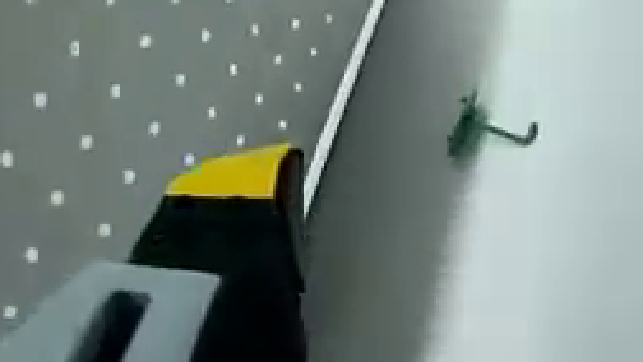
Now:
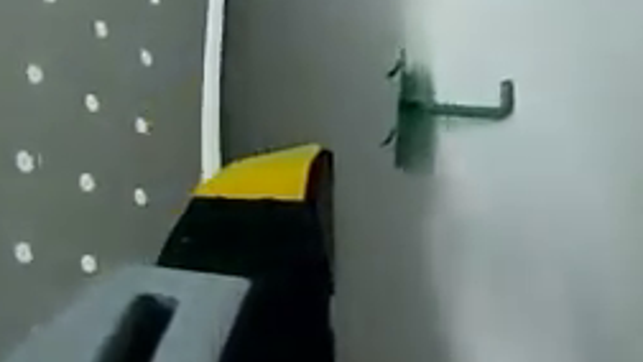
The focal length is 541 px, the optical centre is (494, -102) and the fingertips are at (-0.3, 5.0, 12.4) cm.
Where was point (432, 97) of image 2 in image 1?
[487, 120]
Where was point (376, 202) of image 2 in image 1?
[426, 187]
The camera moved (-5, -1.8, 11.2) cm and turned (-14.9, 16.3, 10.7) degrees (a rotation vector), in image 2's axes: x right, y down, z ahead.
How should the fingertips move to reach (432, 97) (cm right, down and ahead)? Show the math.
Same point in image 1: (487, 120)
Lens distortion: too large to triangulate
Estimated depth ≈ 19.5 cm
Right of the camera ≈ -2.3 cm
Down from the camera ≈ 7.6 cm
From the fingertips = (right, down, depth) − fingertips = (-2.3, 7.6, 19.5) − (-0.3, 5.0, 12.4) = (-2.0, 2.6, 7.1) cm
Between the fingers? no
